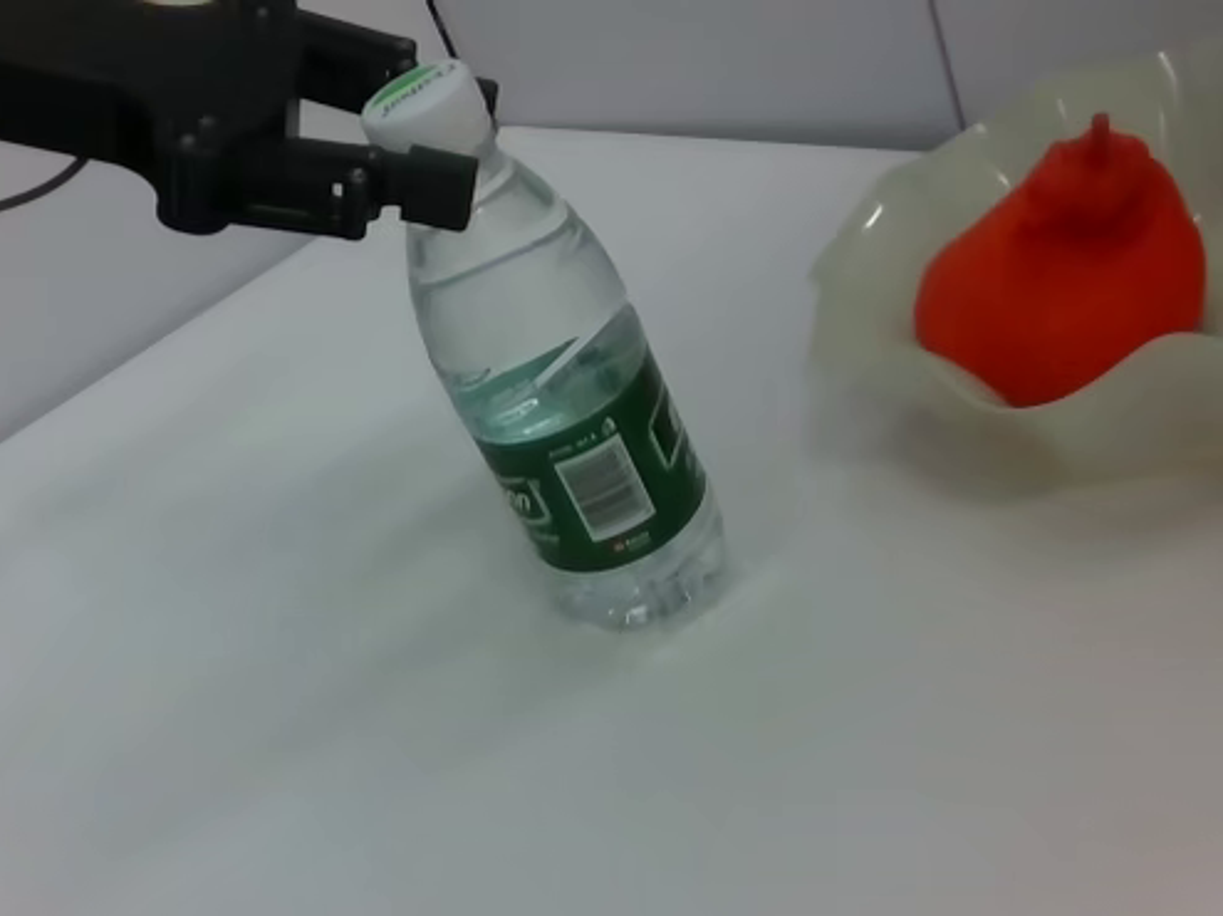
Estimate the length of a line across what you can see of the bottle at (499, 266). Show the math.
True size ≈ 17.9 cm
Edge pixels: (404, 75), (675, 618)
Apparent size = sqrt((675 - 404)^2 + (618 - 75)^2) = 607 px
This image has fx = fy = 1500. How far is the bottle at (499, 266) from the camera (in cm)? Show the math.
Depth = focal length * true size / apparent size = 1500 * 17.9 / 607 = 44.2 cm
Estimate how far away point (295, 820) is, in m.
0.477
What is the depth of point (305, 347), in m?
0.815
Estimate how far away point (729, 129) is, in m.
0.799
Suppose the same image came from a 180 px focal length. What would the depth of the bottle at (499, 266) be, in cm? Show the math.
Depth = focal length * true size / apparent size = 180 * 17.9 / 607 = 5.3 cm
